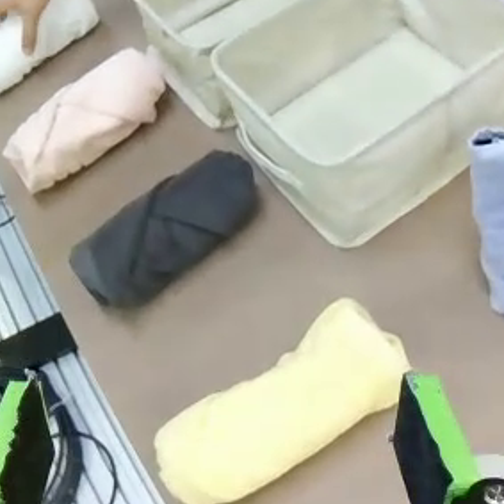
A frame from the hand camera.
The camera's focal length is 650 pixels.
[INFO] the pink roll seen at <91, 114> camera range: 76.4 cm
[INFO] est. length of the pink roll seen at <91, 114>: 21.5 cm
[INFO] width (the pink roll seen at <91, 114>): 9.3 cm
